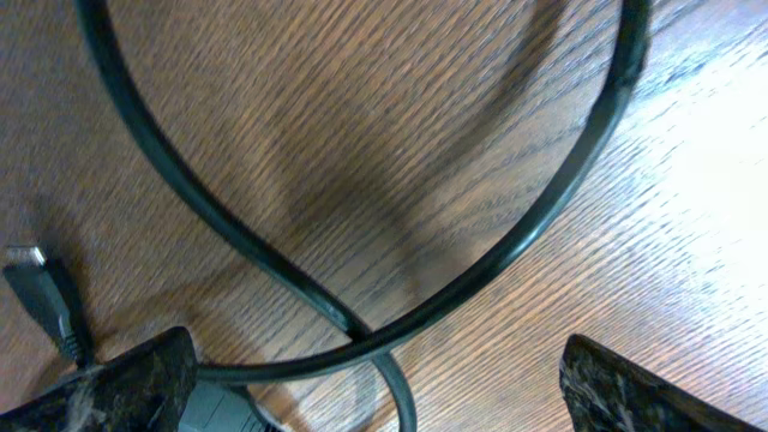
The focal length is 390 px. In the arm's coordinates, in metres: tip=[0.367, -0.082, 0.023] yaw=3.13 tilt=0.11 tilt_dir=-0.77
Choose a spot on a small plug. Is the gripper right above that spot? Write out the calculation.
Small plug: pixel (36, 275)
Where the gripper would land: (389, 286)
Error right in the picture ~ -0.116 m
Error up in the picture ~ 0.002 m
Picture right, in the arm's axes = (cos(yaw), sin(yaw)) = (cos(3.13), sin(3.13)) = (-1.000, 0.012)
Picture up, in the arm's axes = (-sin(yaw), cos(yaw)) = (-0.012, -1.000)
Move = error right * picture right + error up * picture up = -0.116 * (-1.000, 0.012) + 0.002 * (-0.012, -1.000) = (0.116, -0.003) m
New position = tip + move = (0.367, -0.082) + (0.116, -0.003) = (0.483, -0.085) m
Distance to move = sqrt(0.116**2 + (-0.003)**2) = 0.116 m
Lined up (within 0.02 m)? 0.116 >= 0.02, so no
